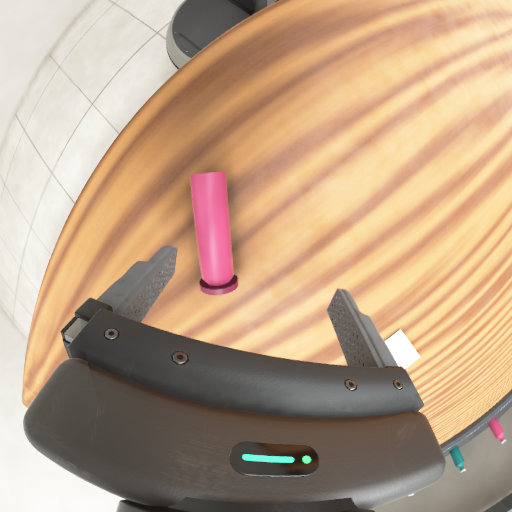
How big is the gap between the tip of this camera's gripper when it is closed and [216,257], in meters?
0.035

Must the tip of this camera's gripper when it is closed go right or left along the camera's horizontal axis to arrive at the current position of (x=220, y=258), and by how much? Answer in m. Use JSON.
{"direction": "left", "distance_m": 0.026}

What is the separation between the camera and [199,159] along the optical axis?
162mm

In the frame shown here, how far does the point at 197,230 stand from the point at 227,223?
2.2 centimetres

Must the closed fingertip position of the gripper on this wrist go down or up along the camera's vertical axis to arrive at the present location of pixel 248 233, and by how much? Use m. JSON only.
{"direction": "up", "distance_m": 0.035}

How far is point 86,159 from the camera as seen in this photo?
0.925 meters

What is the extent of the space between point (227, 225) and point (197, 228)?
2.2 centimetres

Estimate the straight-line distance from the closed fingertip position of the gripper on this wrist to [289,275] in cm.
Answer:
5.5

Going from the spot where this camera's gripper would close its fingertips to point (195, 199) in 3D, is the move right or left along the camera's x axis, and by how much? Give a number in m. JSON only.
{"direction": "left", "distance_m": 0.042}

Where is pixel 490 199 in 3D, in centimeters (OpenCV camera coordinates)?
(27.2, -6.6, 16.0)

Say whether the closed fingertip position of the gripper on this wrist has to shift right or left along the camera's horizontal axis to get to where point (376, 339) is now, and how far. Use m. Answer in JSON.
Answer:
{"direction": "right", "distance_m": 0.063}

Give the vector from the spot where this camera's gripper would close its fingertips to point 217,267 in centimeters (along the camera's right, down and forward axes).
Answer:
(-2.9, -0.9, 1.5)

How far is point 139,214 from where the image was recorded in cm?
17.9

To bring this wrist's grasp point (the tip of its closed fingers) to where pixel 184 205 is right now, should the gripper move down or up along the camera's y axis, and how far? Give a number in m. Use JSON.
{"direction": "up", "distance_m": 0.058}

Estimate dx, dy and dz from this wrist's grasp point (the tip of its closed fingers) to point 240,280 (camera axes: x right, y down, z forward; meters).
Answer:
(-0.014, 0.005, 0.050)

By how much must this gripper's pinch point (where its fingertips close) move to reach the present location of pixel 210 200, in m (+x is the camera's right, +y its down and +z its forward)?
(-0.031, -0.054, -0.003)

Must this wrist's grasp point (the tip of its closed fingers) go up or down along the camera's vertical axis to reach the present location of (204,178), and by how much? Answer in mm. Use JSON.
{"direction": "up", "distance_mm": 68}

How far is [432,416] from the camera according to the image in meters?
0.352

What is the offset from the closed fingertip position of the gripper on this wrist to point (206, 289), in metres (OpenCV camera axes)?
(-0.038, 0.008, 0.019)

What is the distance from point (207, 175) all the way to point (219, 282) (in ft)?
0.258
